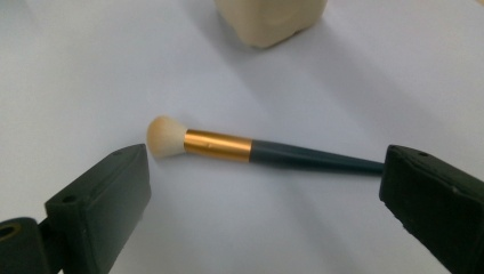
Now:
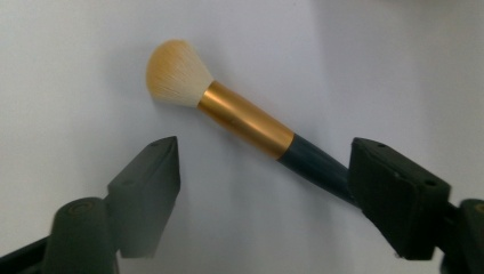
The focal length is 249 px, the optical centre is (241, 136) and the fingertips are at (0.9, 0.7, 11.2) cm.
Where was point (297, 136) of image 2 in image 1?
[256, 140]
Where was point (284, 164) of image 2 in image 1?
[256, 162]
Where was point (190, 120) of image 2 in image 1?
[184, 163]
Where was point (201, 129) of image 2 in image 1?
[193, 167]
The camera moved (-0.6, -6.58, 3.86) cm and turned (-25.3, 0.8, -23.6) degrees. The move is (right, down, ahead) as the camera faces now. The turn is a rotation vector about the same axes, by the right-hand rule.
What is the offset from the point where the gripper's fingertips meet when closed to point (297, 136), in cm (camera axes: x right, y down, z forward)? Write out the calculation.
Same point in image 1: (256, 140)
Lens distortion: small
With the camera's turn undone = (256, 140) rotated by (25.3, -0.8, 23.6) degrees = (275, 32)
Parallax in y = 32 - 136 = -104 px
Pixels from centre = 32 - 136 = -104 px
Depth = (focal length * move down - pixels from centre * move ahead) / parallax = (249 * (-6.58) - (-104) * 3.86) / (-104) = (-1638.42 - (-401.44)) / (-104) = -1236.98 / (-104) = 11.9 cm
Right of the camera = (x - centre x) * depth / focal length = (297 - 241) * 11.9 / 249 = 2.7 cm
Down from the camera = (y - centre y) * depth / focal length = (136 - 136) * 11.9 / 249 = 0.0 cm
From the fingertips = (right, down, depth) - fingertips = (2.7, 0.0, 11.9) - (0.9, 0.7, 11.2) = (1.8, -0.7, 0.7) cm
Would the fingertips close on that exact spot? maybe
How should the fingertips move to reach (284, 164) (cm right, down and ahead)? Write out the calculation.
Same point in image 1: (256, 162)
Lens distortion: small
With the camera's turn undone = (256, 162) rotated by (25.3, -0.8, 23.6) degrees = (264, 55)
Parallax in y = 55 - 164 = -109 px
Pixels from centre = 55 - 136 = -81 px
Depth = (focal length * move down - pixels from centre * move ahead) / parallax = (249 * (-6.58) - (-81) * 3.86) / (-109) = (-1638.42 - (-312.66)) / (-109) = -1325.76 / (-109) = 12.2 cm
Right of the camera = (x - centre x) * depth / focal length = (284 - 241) * 12.2 / 249 = 2.1 cm
Down from the camera = (y - centre y) * depth / focal length = (164 - 136) * 12.2 / 249 = 1.4 cm
From the fingertips = (right, down, depth) - fingertips = (2.1, 1.4, 12.2) - (0.9, 0.7, 11.2) = (1.2, 0.7, 1.0) cm
Would the fingertips close on that exact spot? maybe
